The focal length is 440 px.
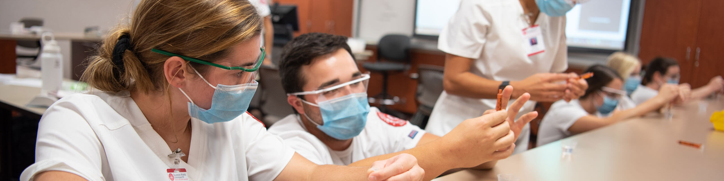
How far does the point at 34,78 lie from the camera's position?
2.67 meters

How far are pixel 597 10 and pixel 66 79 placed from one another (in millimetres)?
4231

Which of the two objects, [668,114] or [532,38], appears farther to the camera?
[668,114]

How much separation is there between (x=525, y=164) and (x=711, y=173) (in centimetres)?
55

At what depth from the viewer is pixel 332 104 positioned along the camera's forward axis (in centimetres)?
131

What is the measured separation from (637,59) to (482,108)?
239cm

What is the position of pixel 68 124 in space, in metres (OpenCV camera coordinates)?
(-0.52, 0.06, 0.78)

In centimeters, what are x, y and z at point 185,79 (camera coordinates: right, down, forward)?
(-36, -2, 90)

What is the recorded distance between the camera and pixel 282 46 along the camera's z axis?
14.0 feet

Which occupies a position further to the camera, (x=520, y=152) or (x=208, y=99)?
(x=520, y=152)

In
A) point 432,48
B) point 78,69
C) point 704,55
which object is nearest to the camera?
point 78,69

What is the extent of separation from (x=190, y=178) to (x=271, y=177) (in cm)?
19

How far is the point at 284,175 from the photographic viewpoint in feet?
3.46

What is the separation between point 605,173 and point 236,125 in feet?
3.24

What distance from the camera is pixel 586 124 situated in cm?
222

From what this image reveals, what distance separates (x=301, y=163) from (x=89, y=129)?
0.46 metres

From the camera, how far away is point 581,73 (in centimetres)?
402

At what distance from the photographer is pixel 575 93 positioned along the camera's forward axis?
61.9 inches

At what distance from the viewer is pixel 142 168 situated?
0.87 m

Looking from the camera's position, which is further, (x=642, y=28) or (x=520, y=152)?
(x=642, y=28)

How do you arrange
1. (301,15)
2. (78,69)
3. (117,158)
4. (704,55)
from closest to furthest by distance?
(117,158)
(78,69)
(704,55)
(301,15)

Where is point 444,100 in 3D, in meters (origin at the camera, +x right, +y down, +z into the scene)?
(0.34, 0.04, 1.80)

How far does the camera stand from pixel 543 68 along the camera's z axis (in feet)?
5.51
